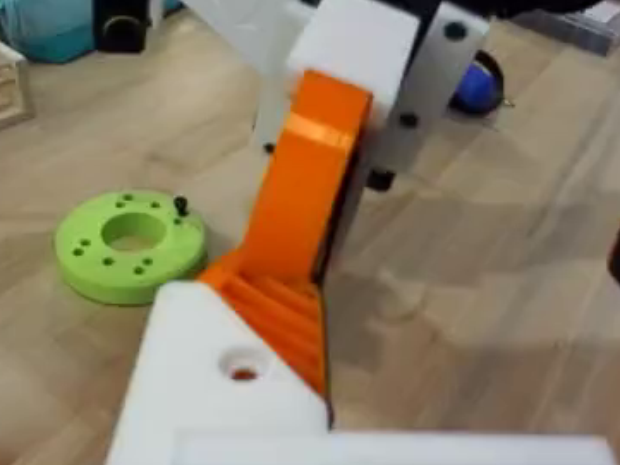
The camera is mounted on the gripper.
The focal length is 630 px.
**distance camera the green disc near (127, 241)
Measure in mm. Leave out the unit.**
396

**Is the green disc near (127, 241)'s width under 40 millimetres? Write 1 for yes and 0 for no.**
0

